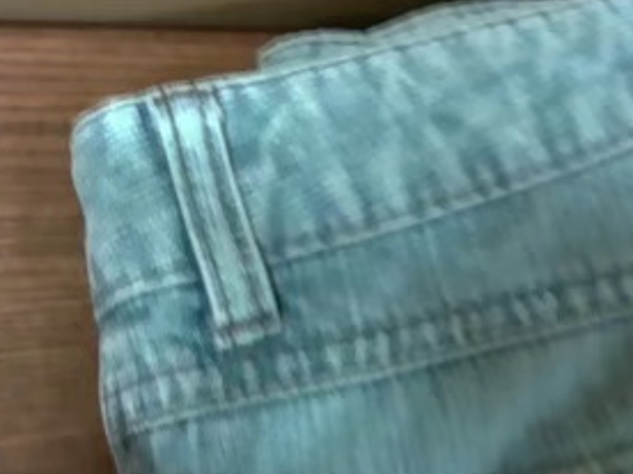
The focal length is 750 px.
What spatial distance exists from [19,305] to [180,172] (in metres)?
0.044

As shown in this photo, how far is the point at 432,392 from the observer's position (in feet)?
0.443

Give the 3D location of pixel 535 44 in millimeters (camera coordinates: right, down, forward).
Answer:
(48, -42, 158)

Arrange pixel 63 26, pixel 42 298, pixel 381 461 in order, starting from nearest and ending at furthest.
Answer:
pixel 381 461, pixel 42 298, pixel 63 26

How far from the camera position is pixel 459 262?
0.143 m

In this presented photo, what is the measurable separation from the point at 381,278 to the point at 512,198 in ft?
0.106

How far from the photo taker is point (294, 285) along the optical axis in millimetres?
139

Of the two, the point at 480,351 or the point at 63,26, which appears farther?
the point at 63,26

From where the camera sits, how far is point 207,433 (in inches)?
5.11

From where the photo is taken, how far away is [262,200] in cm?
14.2

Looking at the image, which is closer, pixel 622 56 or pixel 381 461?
pixel 381 461

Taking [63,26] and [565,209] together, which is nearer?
[565,209]

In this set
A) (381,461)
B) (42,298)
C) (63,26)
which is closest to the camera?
(381,461)

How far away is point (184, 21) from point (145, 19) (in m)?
0.010

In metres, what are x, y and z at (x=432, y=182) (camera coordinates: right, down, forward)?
(0.023, -0.011, 0.147)

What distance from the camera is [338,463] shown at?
130 mm

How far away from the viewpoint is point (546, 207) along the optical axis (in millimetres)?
148

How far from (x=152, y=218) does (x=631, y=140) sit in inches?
3.95

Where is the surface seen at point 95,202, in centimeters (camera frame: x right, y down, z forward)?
(-4.0, -0.6, 14.0)

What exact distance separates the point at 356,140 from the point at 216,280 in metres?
0.039

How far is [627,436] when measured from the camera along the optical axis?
0.137 meters

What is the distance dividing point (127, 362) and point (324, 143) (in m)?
0.055

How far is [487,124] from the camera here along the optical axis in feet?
0.497
